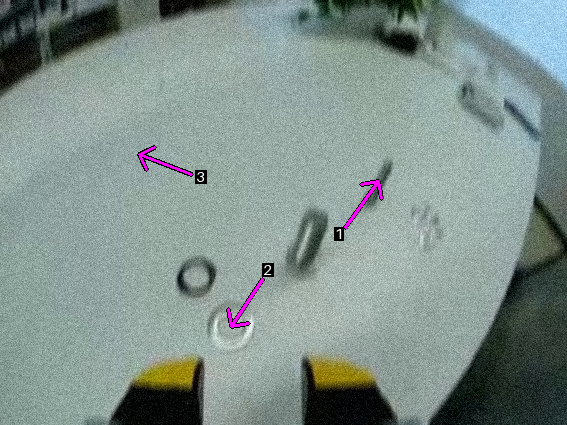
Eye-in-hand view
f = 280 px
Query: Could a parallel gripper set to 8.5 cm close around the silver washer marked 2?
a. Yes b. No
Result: a
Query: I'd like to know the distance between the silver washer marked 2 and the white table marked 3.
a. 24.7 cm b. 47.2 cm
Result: a
